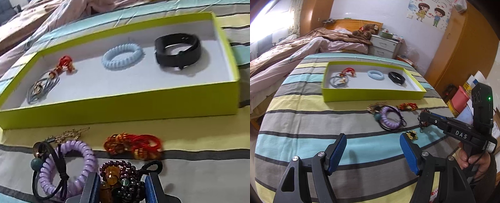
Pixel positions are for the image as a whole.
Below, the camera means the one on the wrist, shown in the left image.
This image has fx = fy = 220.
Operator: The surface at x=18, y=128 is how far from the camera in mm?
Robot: 241
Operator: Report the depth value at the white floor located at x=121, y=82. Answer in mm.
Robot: 239
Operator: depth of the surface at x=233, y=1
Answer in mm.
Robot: 333
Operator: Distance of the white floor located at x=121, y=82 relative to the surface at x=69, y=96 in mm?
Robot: 65
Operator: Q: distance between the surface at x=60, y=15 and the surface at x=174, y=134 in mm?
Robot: 739
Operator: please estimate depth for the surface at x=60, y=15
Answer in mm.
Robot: 748
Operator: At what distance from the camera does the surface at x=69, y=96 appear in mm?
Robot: 252
